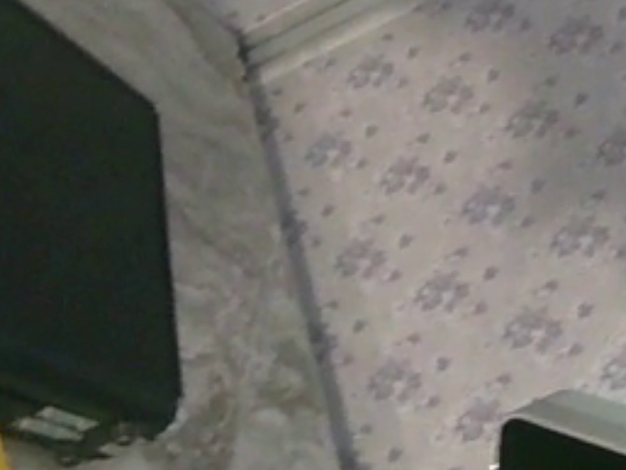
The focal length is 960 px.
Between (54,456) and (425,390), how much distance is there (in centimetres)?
42.3

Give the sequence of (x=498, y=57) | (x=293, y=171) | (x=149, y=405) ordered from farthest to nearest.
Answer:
(x=293, y=171) → (x=498, y=57) → (x=149, y=405)

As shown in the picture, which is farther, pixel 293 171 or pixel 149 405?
pixel 293 171

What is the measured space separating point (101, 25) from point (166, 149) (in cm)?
10.2

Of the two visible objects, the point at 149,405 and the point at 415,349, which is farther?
the point at 415,349

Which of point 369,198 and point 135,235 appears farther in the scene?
point 369,198

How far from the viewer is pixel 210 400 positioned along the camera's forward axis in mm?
637

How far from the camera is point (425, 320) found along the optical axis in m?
0.852

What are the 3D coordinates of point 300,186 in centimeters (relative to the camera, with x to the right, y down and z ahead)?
(-1.1, -4.9, 94.1)

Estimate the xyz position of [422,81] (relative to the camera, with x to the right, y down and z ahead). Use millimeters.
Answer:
(105, -148, 905)

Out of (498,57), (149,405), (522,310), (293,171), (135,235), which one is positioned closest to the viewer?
(149,405)

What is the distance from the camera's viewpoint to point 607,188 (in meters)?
0.803

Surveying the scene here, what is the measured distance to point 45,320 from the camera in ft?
1.351

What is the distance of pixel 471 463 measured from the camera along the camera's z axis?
80.6cm

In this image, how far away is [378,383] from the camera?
2.816 ft

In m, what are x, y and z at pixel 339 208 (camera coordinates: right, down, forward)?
(0.026, -0.027, 0.915)

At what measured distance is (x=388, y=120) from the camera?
0.912 meters

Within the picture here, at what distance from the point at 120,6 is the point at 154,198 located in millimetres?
255

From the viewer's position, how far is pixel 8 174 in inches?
16.72

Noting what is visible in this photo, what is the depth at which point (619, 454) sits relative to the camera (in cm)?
18.1

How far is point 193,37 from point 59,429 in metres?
0.457

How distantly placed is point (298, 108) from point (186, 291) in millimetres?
352

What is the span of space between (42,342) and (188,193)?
12.43 inches
